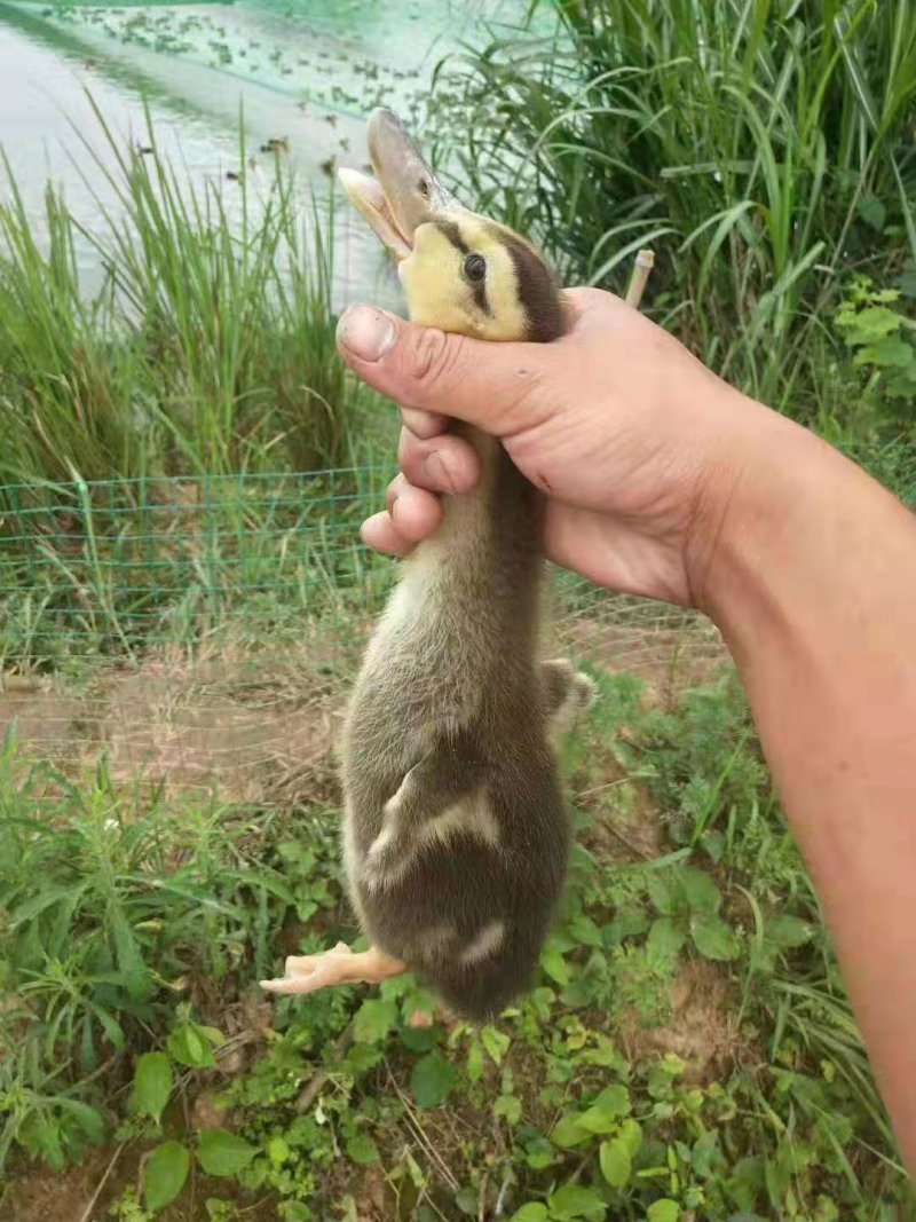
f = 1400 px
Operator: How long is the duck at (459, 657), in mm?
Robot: 260 mm
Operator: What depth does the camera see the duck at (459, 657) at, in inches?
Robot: 16.1 in
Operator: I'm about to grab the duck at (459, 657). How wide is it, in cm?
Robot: 6.7 cm
